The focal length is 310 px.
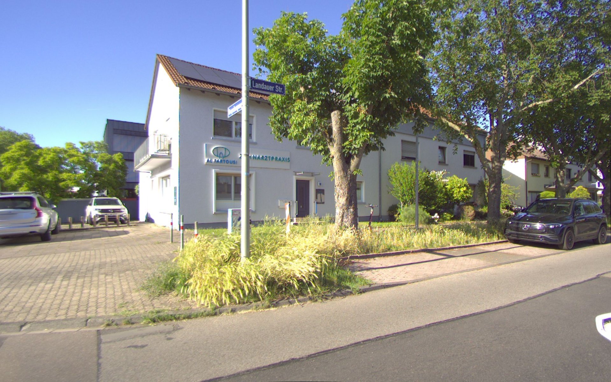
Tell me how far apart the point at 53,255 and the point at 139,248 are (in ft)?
6.42

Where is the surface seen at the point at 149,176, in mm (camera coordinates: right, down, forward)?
(-9826, -1001, 19456)

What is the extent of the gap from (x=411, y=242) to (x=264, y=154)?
8.89m

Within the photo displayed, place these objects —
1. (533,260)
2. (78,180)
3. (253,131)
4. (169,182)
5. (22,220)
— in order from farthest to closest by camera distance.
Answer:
(78,180)
(253,131)
(169,182)
(22,220)
(533,260)

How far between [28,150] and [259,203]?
21.5 metres

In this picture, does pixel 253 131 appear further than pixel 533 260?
Yes

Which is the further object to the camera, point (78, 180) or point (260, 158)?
point (78, 180)

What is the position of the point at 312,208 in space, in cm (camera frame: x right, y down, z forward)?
(28, 84, 1767)

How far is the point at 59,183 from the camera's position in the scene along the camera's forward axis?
22675mm

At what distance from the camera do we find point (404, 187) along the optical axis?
19.7 m

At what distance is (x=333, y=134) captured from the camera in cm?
873

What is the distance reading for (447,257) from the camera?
834cm

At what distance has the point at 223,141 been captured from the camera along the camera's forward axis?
48.5 feet

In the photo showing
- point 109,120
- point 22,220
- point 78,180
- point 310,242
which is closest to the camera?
point 310,242

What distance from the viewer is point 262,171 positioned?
52.2 feet

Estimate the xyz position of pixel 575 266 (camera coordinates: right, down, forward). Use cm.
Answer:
(609, 161, 713)

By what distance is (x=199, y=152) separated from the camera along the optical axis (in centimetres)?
1414

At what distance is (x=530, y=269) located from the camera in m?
6.86

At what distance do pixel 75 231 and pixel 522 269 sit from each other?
54.9 ft

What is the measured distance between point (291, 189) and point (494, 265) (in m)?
11.1

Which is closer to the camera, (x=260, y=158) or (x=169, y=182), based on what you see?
(x=169, y=182)

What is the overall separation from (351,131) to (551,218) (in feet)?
24.2

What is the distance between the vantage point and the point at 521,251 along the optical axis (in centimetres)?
929
